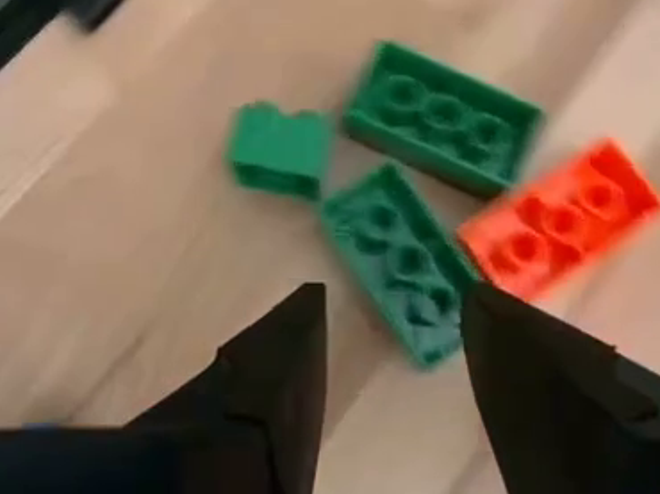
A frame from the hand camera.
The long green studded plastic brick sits 9 cm from the gripper's fingertips.
